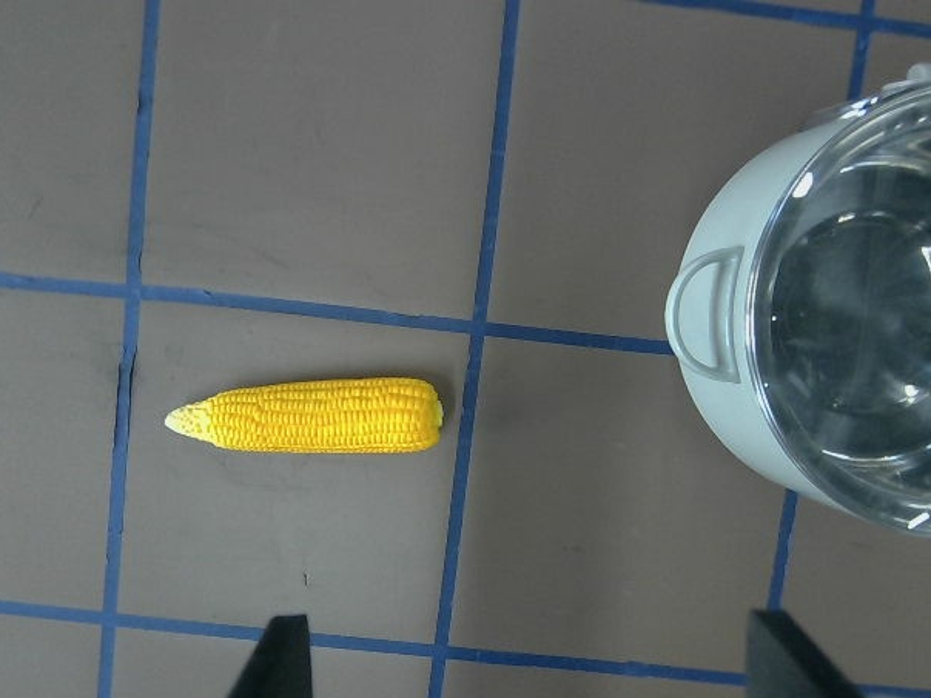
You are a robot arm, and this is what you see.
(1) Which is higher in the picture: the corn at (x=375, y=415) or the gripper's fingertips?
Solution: The corn at (x=375, y=415)
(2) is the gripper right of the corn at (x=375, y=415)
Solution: Yep
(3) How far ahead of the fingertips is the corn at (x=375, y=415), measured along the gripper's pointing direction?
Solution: 29.6 centimetres
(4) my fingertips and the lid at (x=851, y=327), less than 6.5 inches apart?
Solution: Nope
